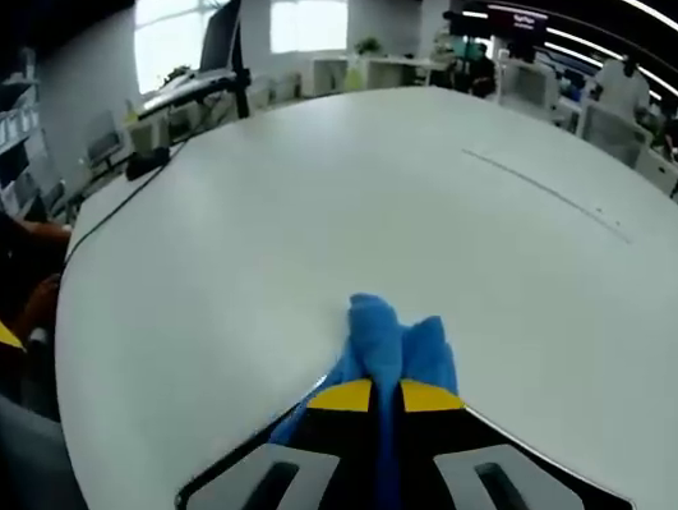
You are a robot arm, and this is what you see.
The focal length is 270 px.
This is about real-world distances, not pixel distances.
Q: distance between point <226, 59> and point <439, 146>?
Approximately 0.570 m.

What's the camera's distance to point <346, 100>?
Approximately 0.604 m.

Measure the straight-line distance from point <167, 170> to point <217, 407>.
Approximately 0.394 m.

Compute the norm of the vector from point <411, 354> to point <346, 100>.
Approximately 0.655 m.

Can you see whether point <167, 170> or point <411, 354> is farther from the camera?
Point <167, 170>.

Tell me whether point <226, 59> is closer to the camera than point <312, 331>.
No.

Need the farther of point <217, 407> and point <439, 146> from the camera.
Point <439, 146>.

